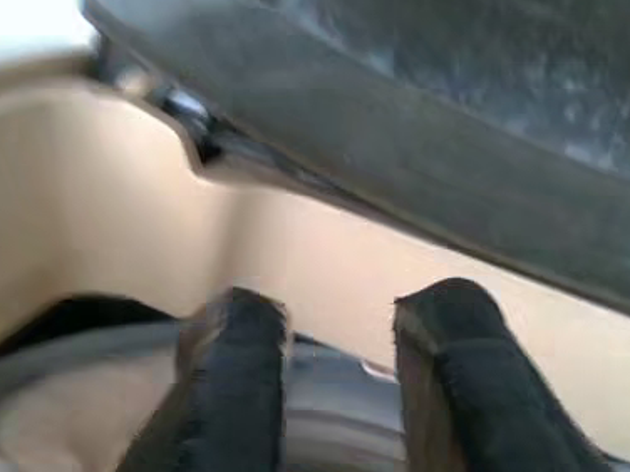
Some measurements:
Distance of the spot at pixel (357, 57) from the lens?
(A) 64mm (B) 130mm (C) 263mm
(C) 263mm
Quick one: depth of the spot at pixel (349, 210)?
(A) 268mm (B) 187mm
(A) 268mm
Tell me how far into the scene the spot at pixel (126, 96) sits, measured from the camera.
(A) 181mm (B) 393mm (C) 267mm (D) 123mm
(C) 267mm
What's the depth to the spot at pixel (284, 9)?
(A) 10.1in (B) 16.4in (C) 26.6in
(A) 10.1in
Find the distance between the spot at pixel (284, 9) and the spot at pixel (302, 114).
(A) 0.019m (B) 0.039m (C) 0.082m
(B) 0.039m
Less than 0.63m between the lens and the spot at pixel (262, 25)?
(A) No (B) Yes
(B) Yes
